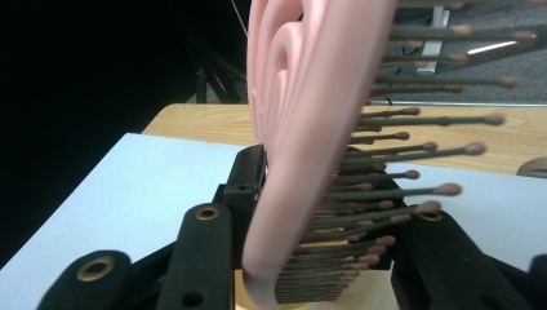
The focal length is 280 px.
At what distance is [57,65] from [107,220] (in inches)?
30.98

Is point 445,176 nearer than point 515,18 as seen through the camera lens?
Yes

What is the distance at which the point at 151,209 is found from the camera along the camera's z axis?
33.3cm

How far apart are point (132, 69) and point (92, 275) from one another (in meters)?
1.228

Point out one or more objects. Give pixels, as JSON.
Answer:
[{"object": "hairbrush", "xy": [303, 129]}]

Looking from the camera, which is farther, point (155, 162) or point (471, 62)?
point (471, 62)

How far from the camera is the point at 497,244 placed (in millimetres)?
187

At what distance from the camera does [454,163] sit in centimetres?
25.6

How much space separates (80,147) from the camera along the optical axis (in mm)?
940

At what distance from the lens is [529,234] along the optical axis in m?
0.184

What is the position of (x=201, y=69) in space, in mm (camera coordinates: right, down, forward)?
(-356, -429, 1404)

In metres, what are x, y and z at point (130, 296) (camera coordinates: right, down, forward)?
(-0.029, 0.029, 0.057)

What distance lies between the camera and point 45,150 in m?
0.850

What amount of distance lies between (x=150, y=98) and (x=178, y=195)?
0.991 m

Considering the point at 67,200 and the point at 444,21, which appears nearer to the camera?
the point at 67,200

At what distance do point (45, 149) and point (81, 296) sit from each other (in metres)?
1.038

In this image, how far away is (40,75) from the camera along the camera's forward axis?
0.832 meters

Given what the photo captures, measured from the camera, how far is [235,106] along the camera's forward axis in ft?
1.487
